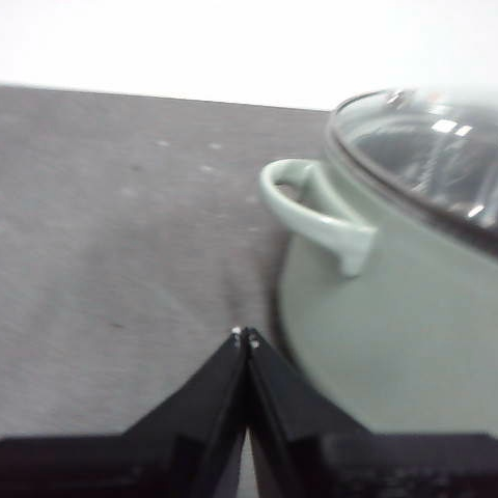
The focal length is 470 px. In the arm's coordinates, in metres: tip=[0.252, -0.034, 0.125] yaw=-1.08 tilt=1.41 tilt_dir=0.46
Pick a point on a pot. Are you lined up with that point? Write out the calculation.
Pot: pixel (424, 301)
Where the gripper would land if lowered vertically: below the picture
Gap right in the picture ~ 0.073 m
Gap up in the picture ~ 0.047 m
Picture right, in the arm's axes = (cos(yaw), sin(yaw)) = (cos(-1.08), sin(-1.08)) = (0.471, -0.882)
Picture up, in the arm's axes = (-sin(yaw), cos(yaw)) = (0.882, 0.471)
Move = gap right * picture right + gap up * picture up = 0.073 * (0.471, -0.882) + 0.047 * (0.882, 0.471) = (0.076, -0.042) m
Target = tip + move = (0.252, -0.034) + (0.076, -0.042) = (0.328, -0.076) m
Distance to move = sqrt(0.076**2 + (-0.042)**2) = 0.087 m
Lined up (within 0.02 m)? 0.087 >= 0.02, so no
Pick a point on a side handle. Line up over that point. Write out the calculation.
Side handle: pixel (317, 217)
Where the gripper would land if lowered vertically: below the picture
Gap right in the picture ~ 0.029 m
Gap up in the picture ~ 0.073 m
Picture right, in the arm's axes = (cos(yaw), sin(yaw)) = (cos(-1.08), sin(-1.08)) = (0.471, -0.882)
Picture up, in the arm's axes = (-sin(yaw), cos(yaw)) = (0.882, 0.471)
Move = gap right * picture right + gap up * picture up = 0.029 * (0.471, -0.882) + 0.073 * (0.882, 0.471) = (0.078, 0.009) m
Target = tip + move = (0.252, -0.034) + (0.078, 0.009) = (0.330, -0.025) m
Distance to move = sqrt(0.078**2 + 0.009**2) = 0.079 m
Lined up already (within 0.02 m)? 0.079 >= 0.02, so no
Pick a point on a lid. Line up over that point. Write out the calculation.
Lid: pixel (465, 162)
Where the gripper would land if lowered vertically: below the picture
Gap right in the picture ~ 0.144 m
Gap up in the picture ~ 0.193 m
Picture right, in the arm's axes = (cos(yaw), sin(yaw)) = (cos(-1.08), sin(-1.08)) = (0.471, -0.882)
Picture up, in the arm's axes = (-sin(yaw), cos(yaw)) = (0.882, 0.471)
Move = gap right * picture right + gap up * picture up = 0.144 * (0.471, -0.882) + 0.193 * (0.882, 0.471) = (0.238, -0.036) m
Target = tip + move = (0.252, -0.034) + (0.238, -0.036) = (0.490, -0.070) m
Distance to move = sqrt(0.238**2 + (-0.036)**2) = 0.241 m
Lined up already (within 0.02 m)? 0.241 >= 0.02, so no
